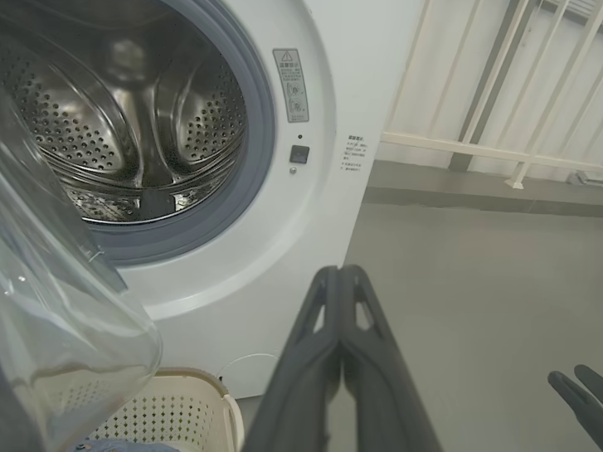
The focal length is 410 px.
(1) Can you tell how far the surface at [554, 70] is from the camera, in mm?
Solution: 1360 millimeters
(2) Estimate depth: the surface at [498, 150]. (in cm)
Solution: 151.8 centimeters
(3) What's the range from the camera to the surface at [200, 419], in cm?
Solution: 60.3 centimeters
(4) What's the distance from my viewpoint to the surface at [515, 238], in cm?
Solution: 139.6 centimeters
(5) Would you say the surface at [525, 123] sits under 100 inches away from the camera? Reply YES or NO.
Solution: YES
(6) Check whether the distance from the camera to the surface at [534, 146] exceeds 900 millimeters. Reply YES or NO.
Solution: YES
